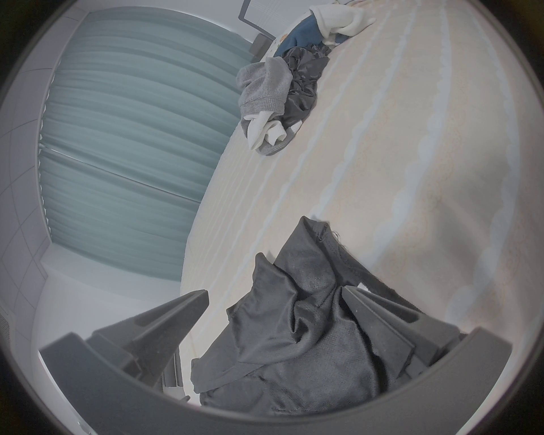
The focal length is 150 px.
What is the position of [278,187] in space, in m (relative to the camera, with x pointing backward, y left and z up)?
(-0.241, -0.012, 0.050)

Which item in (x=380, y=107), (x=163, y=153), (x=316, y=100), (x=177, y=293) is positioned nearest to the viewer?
(x=380, y=107)

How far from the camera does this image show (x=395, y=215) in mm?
93

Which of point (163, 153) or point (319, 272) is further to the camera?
point (163, 153)

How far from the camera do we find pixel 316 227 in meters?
0.15

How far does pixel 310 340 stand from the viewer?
0.306 feet

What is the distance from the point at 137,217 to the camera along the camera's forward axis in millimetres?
1381

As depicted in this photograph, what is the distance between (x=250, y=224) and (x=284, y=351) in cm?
21.8

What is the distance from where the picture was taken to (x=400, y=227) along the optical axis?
0.09m

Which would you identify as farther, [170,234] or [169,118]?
[170,234]

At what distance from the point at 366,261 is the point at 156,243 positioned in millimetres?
2289

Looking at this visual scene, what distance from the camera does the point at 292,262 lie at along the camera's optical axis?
15.2 centimetres

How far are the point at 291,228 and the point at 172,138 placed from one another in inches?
60.57

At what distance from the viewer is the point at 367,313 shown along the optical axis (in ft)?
0.19

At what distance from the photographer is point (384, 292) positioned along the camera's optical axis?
0.08m

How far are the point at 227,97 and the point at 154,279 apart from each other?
274.4 cm

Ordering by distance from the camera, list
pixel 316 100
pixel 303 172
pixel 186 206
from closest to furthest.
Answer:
pixel 303 172
pixel 316 100
pixel 186 206

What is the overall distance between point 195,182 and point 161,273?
1.71m

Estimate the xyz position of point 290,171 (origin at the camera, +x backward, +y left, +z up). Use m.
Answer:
(-0.228, -0.029, 0.074)

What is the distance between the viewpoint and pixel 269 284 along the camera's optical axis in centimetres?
17.0

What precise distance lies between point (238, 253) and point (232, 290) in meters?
0.08

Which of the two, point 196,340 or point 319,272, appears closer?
point 319,272

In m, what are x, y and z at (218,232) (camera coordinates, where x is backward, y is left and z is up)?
(-0.463, 0.174, -0.049)
